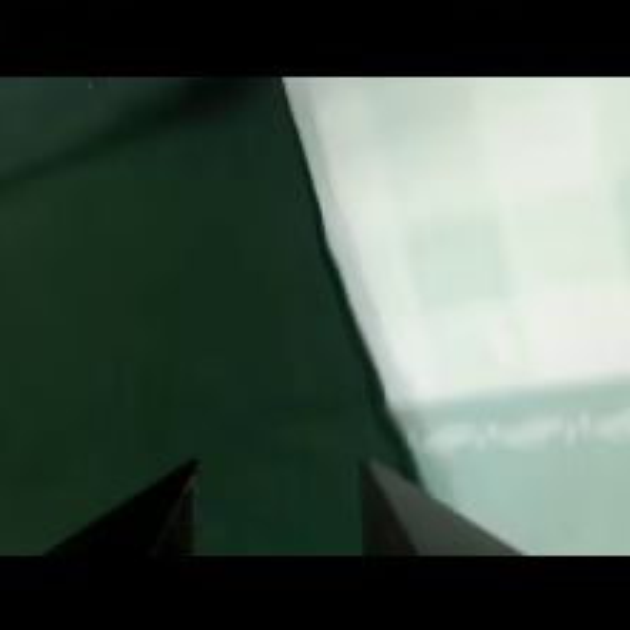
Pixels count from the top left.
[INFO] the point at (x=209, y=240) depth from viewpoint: 31.0cm
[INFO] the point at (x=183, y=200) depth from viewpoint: 31.3cm
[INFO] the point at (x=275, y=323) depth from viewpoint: 30.5cm
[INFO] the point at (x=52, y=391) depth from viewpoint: 35.4cm
